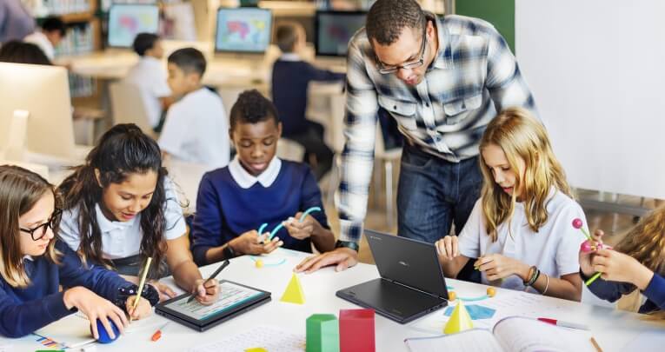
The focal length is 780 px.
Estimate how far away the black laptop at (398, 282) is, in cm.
182.7
